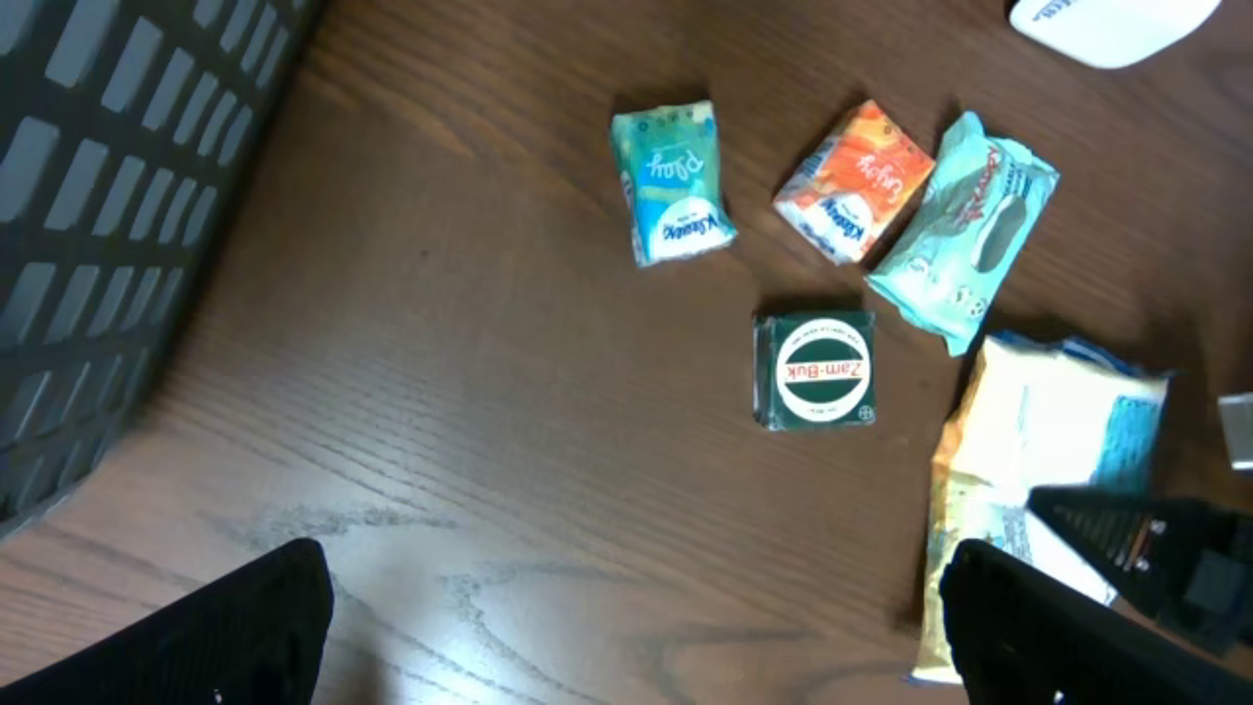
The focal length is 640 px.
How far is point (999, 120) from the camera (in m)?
0.381
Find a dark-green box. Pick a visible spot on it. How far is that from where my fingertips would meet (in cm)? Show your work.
Where the fingertips would meet: at (625, 579), depth ≈ 9.5 cm
Dark-green box: at (811, 345), depth ≈ 34.0 cm
Forward = object depth − fingertip depth = 34.0 − 9.5 = 24.5 cm
Right of the fingertips ≈ 9.7 cm
Down from the fingertips ≈ -3.8 cm
Total distance = √(forward² + right² + down²) = √(24.5² + 9.7² + (-3.8)²) = 26.6 cm
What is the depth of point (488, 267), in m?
0.332
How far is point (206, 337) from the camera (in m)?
0.309
